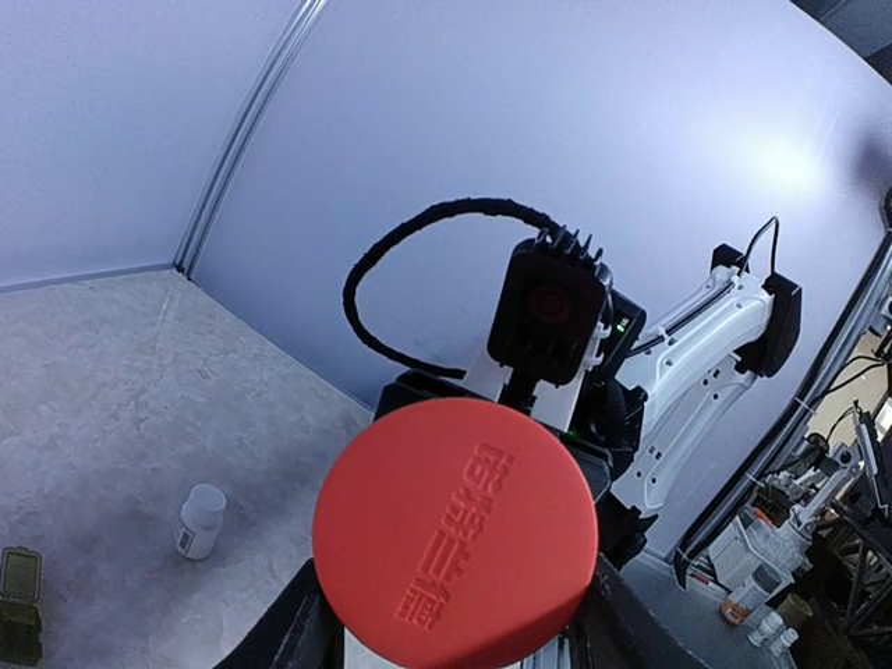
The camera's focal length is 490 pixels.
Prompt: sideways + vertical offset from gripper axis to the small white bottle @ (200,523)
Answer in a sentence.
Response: Aligning the claw with the small white bottle @ (200,523) in the tool frame takes 0.183m left and 0.175m down.

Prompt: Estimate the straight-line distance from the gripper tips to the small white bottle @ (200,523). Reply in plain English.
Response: Straight-line range from the fingertips to the small white bottle @ (200,523): 0.299m.

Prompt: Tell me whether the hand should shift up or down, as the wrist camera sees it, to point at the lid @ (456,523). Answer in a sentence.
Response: In the wrist camera image, pointing straight at the lid @ (456,523) requires the gripper to move up.

